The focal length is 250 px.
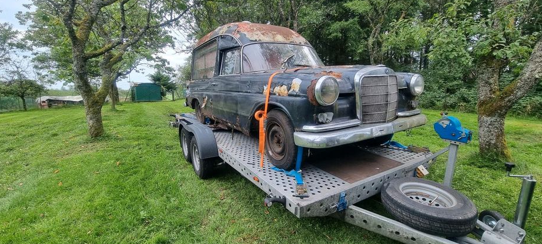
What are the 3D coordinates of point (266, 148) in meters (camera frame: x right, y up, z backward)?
(-0.06, -0.33, -3.15)

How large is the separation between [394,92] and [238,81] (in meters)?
2.14

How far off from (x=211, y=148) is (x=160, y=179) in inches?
43.2

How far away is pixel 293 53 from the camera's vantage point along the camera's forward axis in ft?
13.7

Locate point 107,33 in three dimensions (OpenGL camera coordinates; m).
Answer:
(-6.47, 3.50, -9.73)

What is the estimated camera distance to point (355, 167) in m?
2.98

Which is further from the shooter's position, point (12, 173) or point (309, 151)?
point (12, 173)

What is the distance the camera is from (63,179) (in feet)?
13.3

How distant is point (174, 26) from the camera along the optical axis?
8.43 m

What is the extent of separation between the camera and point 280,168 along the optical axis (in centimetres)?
287

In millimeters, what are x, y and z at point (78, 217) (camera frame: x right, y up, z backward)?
(-2263, -1122, -2903)

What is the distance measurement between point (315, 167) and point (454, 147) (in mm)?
1469

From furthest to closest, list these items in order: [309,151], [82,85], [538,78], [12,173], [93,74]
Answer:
[93,74] > [82,85] > [12,173] > [538,78] > [309,151]

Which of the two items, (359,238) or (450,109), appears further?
(450,109)

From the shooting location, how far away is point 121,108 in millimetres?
16309

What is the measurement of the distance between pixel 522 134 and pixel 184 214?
892 centimetres

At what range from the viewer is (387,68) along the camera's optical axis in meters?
3.00

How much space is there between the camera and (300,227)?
8.81 feet

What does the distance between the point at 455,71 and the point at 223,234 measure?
16.0m

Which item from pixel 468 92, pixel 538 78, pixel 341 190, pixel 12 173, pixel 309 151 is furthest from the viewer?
pixel 468 92

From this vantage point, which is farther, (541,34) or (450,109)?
(450,109)

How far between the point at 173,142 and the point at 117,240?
13.8ft

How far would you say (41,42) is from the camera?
18.6 m
